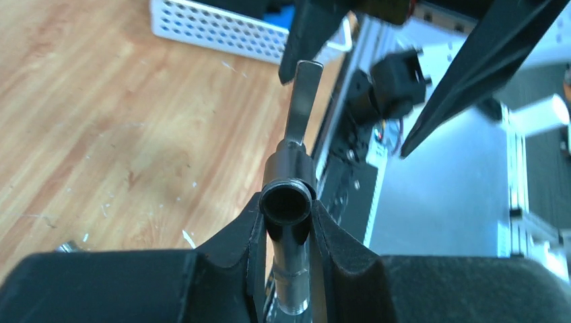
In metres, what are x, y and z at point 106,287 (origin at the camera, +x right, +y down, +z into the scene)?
(-0.020, 0.013, 0.031)

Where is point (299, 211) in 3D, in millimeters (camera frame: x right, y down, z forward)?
(4, 18, 112)

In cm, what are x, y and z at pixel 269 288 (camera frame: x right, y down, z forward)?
(-2.7, 16.1, 37.6)

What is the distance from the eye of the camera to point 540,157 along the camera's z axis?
2.759 m

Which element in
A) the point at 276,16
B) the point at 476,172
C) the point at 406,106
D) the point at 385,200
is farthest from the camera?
the point at 476,172

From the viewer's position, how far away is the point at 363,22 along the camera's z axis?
0.626 m

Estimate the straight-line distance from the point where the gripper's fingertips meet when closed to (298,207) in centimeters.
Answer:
3.8

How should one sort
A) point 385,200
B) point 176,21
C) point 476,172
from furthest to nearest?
point 476,172 → point 385,200 → point 176,21

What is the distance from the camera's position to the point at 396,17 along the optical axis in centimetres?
18.6

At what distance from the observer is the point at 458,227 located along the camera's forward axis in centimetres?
58.0

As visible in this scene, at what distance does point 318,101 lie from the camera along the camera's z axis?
19.81 inches

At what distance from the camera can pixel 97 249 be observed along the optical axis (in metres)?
0.305

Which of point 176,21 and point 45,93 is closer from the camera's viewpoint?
point 45,93

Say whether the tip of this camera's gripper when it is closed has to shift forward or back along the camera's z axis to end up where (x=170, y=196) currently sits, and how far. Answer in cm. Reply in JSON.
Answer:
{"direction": "forward", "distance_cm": 20.3}

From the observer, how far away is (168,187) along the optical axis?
0.354 meters

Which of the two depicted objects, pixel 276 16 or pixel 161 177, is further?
pixel 276 16

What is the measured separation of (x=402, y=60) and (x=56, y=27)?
0.443 meters

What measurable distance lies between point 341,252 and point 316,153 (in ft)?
1.305

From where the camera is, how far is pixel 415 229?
0.523 meters

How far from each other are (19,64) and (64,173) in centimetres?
13.4

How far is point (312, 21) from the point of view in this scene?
17.0 centimetres

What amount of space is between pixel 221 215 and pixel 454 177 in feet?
1.651

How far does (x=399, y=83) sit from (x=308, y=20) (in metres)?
0.274

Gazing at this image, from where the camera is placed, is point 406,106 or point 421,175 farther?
point 421,175

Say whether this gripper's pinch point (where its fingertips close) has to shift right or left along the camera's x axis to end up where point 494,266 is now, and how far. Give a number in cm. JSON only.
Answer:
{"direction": "right", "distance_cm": 2.4}

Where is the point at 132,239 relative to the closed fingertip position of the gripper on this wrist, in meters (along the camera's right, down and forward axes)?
(-0.176, 0.065, 0.172)

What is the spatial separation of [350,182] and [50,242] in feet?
1.293
